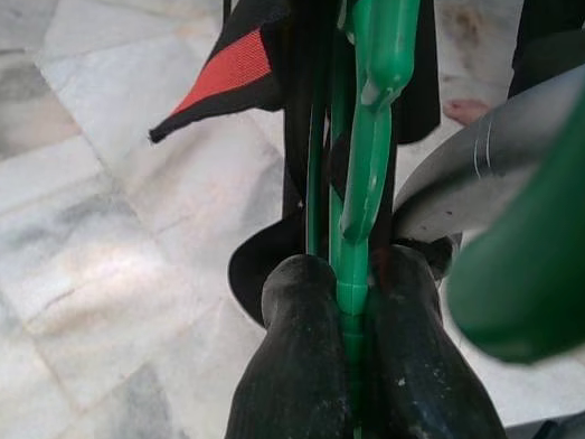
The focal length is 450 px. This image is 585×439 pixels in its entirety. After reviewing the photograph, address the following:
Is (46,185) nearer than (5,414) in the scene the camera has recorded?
No

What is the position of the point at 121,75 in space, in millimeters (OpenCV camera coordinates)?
(-396, -334, 1063)

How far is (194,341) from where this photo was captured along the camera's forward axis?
834 mm

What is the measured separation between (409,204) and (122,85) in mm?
839

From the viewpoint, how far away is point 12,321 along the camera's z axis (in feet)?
2.738

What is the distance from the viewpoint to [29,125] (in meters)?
1.002

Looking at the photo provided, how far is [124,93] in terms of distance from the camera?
104.4 cm

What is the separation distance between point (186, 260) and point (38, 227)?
0.305m

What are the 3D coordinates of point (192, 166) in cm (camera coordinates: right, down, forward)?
(-21.2, -11.4, 98.0)

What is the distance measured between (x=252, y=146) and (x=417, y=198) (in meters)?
0.620

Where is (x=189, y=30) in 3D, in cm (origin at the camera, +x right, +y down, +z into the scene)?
(-25.2, -46.7, 112.8)

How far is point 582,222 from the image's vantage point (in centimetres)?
15.3

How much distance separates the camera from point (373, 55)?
2.42 inches

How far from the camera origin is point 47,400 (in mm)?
783

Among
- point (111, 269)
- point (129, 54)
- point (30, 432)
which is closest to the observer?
point (30, 432)

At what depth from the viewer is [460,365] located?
0.215 feet

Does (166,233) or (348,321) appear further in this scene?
(166,233)

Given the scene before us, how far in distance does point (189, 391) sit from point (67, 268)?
0.340m

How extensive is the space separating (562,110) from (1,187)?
1015 mm

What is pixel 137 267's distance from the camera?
887mm

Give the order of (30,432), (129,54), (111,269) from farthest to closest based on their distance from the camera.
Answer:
(129,54) → (111,269) → (30,432)

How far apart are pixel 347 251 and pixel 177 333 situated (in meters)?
0.818

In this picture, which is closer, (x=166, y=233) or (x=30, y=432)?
(x=30, y=432)
